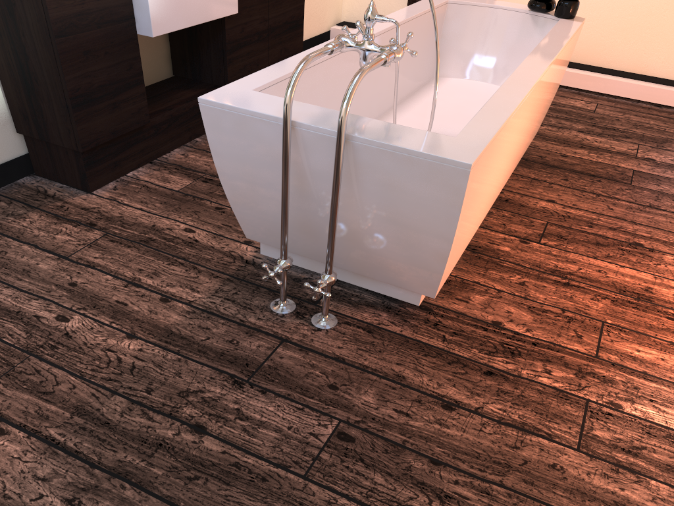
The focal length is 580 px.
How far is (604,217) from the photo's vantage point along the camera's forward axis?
2652mm

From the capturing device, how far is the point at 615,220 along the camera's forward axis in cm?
263

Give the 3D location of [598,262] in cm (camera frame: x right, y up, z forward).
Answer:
(105, 6, 233)

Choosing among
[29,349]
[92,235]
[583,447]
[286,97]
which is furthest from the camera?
[92,235]

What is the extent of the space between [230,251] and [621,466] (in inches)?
58.0

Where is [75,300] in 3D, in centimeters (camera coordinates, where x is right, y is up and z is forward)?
(-87, -8, 193)

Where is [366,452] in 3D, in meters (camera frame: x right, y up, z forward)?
(0.08, -0.46, 1.53)

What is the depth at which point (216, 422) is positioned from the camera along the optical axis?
1.57 meters

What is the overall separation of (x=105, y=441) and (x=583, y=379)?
139 centimetres

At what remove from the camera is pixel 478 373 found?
179 centimetres

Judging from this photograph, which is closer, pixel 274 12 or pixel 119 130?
pixel 119 130

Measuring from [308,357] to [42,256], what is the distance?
3.54 ft

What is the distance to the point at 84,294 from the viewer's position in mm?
1959

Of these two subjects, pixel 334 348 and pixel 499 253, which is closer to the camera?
pixel 334 348

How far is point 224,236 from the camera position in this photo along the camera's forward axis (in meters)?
2.31

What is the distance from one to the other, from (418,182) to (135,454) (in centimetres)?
100

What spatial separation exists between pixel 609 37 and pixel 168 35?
9.94 feet

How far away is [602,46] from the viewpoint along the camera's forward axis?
13.7 ft

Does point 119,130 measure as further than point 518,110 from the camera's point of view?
Yes

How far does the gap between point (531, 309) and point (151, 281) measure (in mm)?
1340

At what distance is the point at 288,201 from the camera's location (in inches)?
66.4

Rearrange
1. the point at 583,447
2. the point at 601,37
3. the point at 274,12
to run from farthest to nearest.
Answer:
the point at 601,37 > the point at 274,12 > the point at 583,447

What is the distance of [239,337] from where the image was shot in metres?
1.84
